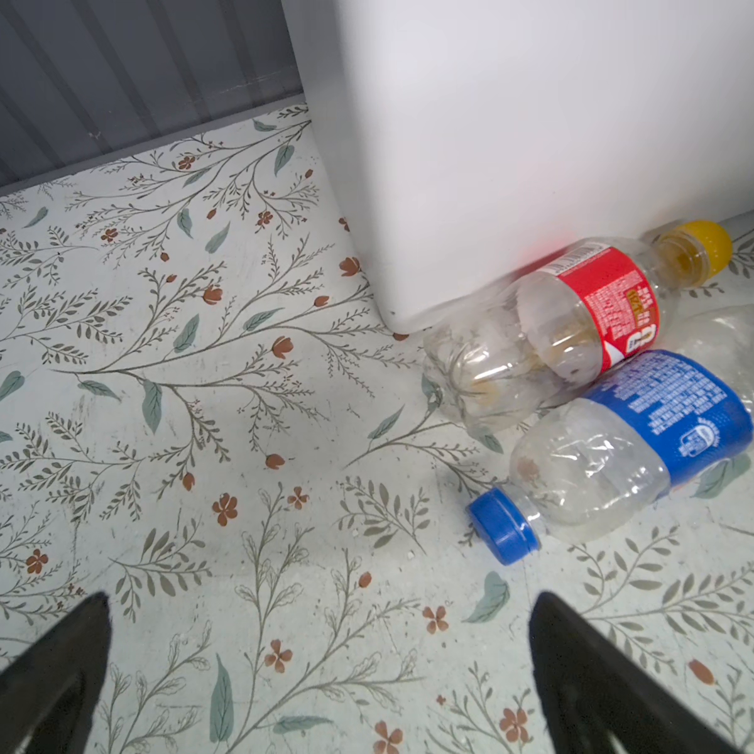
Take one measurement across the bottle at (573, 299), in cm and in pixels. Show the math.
Physical size ≈ 5.5 cm
Opposite edges: (553, 261), (610, 367)
Size in the image = sqrt((610 - 553)^2 + (367 - 261)^2) = 120 px
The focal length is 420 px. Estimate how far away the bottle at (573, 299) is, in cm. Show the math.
Distance = focal length * physical size / size in the image = 420 * 5.5 / 120 = 19.2 cm
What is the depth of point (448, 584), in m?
0.22
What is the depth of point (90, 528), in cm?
27.0
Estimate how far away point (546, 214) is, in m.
0.20
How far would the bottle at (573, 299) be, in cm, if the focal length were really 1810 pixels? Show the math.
Distance = focal length * physical size / size in the image = 1810 * 5.5 / 120 = 83.0 cm
